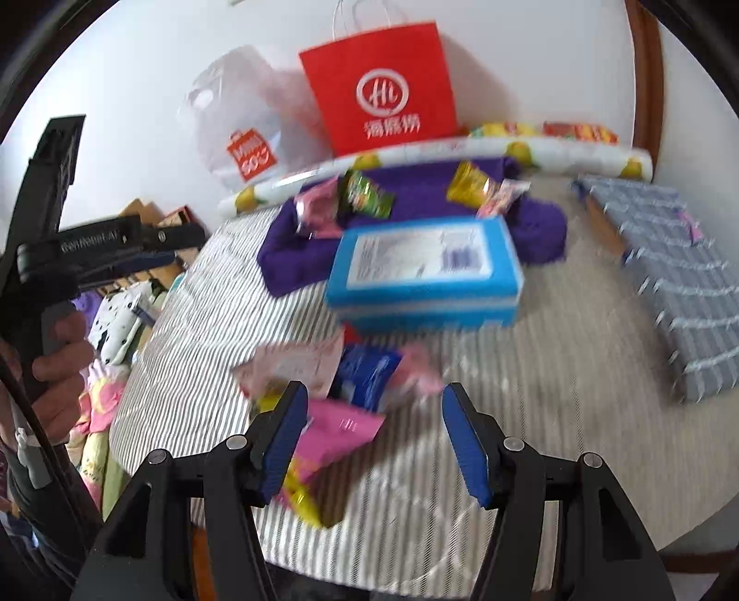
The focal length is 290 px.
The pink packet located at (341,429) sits 161 mm from the camera.
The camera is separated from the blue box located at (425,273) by 216 mm.
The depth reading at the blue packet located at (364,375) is 191 mm.
